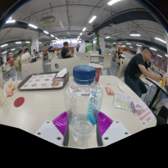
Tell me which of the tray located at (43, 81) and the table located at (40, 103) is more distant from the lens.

The more distant is the tray.

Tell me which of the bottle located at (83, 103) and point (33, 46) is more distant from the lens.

The more distant is point (33, 46).

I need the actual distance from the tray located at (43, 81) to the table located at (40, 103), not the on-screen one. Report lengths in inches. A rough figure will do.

Roughly 9 inches in a straight line.

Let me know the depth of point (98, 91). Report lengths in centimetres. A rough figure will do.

Approximately 9 centimetres.

